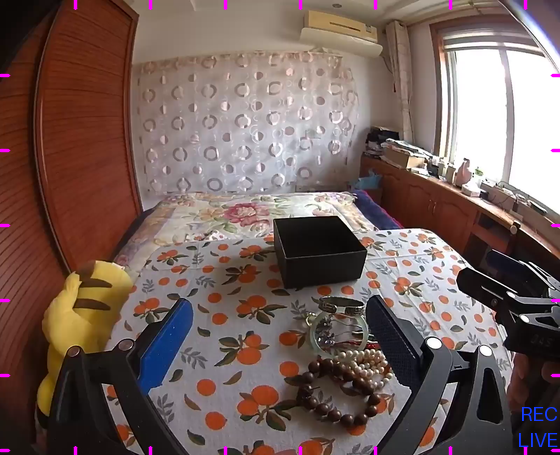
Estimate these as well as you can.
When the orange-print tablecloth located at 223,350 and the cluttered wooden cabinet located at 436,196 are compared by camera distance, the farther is the cluttered wooden cabinet.
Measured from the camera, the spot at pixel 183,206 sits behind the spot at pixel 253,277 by 35.6 inches.
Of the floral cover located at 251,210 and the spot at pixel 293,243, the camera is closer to the spot at pixel 293,243.
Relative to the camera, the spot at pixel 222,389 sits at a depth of 7.1 inches.
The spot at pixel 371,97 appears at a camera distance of 72.9 inches.
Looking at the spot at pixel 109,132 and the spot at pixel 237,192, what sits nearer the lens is the spot at pixel 109,132.
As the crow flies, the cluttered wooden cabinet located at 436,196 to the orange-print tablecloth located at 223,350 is 64.4 inches.
